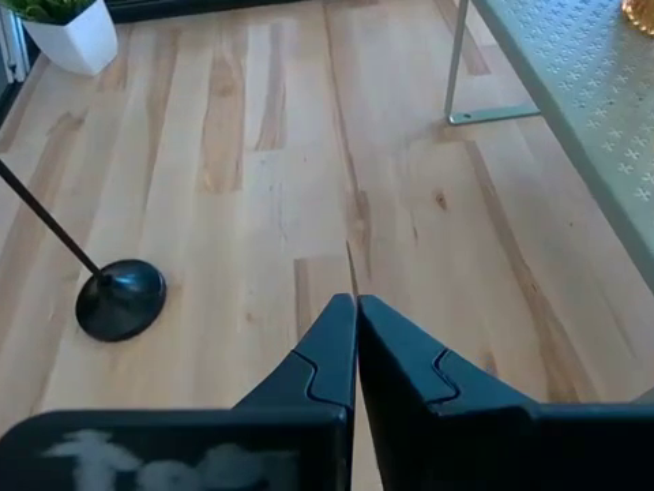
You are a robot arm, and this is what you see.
1. Judging from the image, how far is the surface at (214, 83) from the surface at (447, 422) (cm)?
50.8 centimeters.
2. What's the straight distance from the surface at (282, 274) over to the surface at (506, 131) (cm)?
25.3 centimeters.
3. Depth estimate for the surface at (506, 131), please. Give it in cm.
42.0 centimeters.
4. Need depth of the surface at (627, 29) from the camera. Give it in cm.
27.0 centimeters.
5. Need depth of the surface at (299, 426) from the camera. Give it in cm.
3.4 centimeters.
6. Depth reading at the surface at (447, 422) (cm)?
5.6 centimeters.
7. Looking at this photo, what's the depth of the surface at (102, 349) (cm)?
32.2 centimeters.
